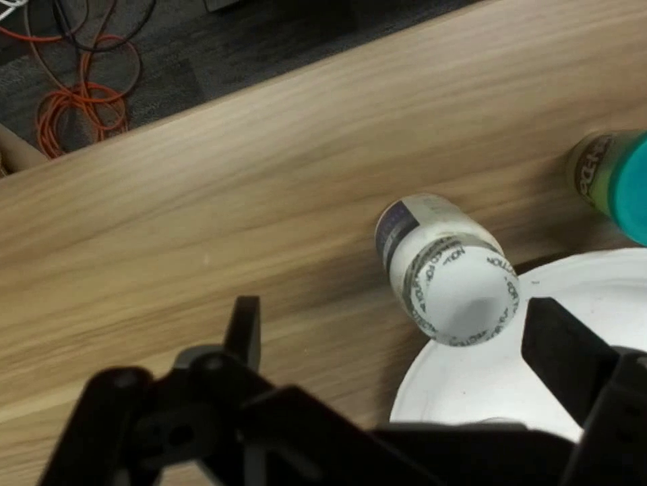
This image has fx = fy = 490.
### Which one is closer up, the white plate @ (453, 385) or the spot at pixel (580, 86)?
I'd say the spot at pixel (580, 86).

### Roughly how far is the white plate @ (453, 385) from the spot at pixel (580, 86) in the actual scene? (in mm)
They're about 167 millimeters apart.

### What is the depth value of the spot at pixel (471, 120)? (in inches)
9.6 inches or so.

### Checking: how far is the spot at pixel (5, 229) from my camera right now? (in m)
I'd say 0.256 meters.

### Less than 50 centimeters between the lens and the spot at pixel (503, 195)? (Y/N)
Y

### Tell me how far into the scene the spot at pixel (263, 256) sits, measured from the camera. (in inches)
Roughly 10.4 inches from the viewpoint.

